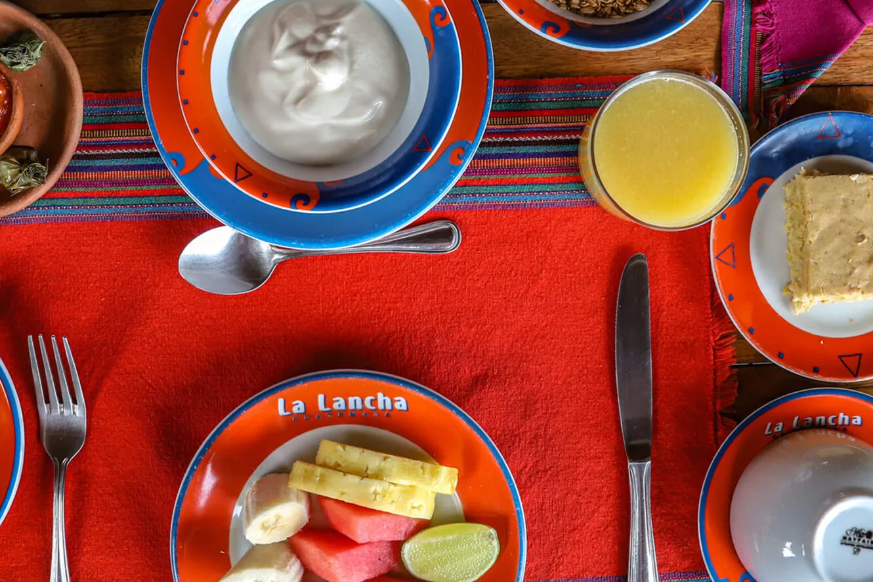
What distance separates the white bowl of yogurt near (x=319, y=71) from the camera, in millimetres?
538mm

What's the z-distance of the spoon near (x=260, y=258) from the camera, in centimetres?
61cm

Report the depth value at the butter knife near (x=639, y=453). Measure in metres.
0.61m

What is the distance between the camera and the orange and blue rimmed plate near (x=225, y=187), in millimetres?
570mm

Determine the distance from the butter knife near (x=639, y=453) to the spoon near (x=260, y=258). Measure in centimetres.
25cm

